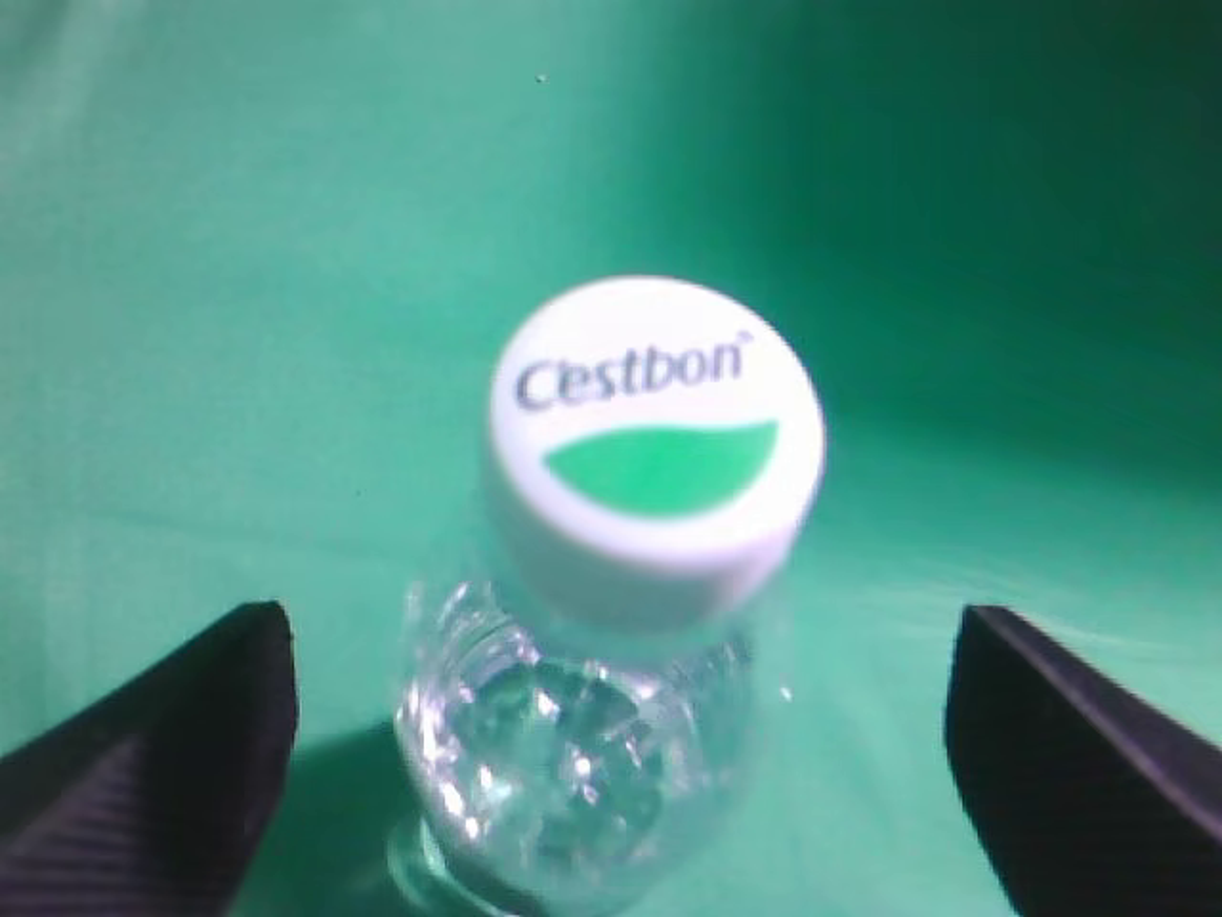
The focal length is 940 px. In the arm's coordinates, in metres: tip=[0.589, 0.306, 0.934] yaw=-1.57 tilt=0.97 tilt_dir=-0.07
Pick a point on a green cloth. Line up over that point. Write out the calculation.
Green cloth: pixel (231, 287)
Where the gripper would land: (628, 674)
Offset right in the picture ≈ -0.117 m
Offset up in the picture ≈ 0.171 m
Picture right, in the arm's axes = (cos(yaw), sin(yaw)) = (cos(-1.57), sin(-1.57)) = (0.001, -1.000)
Picture up, in the arm's axes = (-sin(yaw), cos(yaw)) = (1.000, 0.001)
Move = offset right · picture right + offset up · picture up = -0.117 · (0.001, -1.000) + 0.171 · (1.000, 0.001) = (0.171, 0.117) m
Target = tip + move = (0.589, 0.306) + (0.171, 0.117) = (0.760, 0.423) m
Distance to move = √(0.171² + 0.117²) = 0.207 m
Lined up before the move (within 0.02 m)? 0.207 ≥ 0.02, so no
